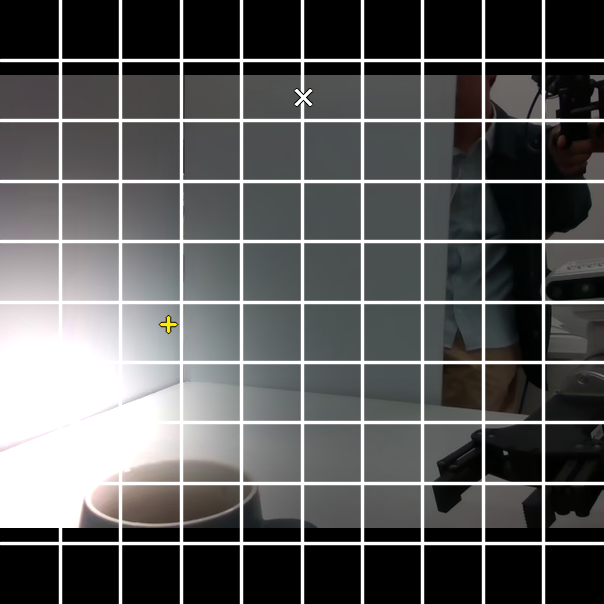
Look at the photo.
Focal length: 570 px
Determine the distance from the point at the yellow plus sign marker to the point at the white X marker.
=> 37.2 cm
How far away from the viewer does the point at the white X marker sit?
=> 78.1 cm
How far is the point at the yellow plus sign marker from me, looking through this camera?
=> 84.2 cm
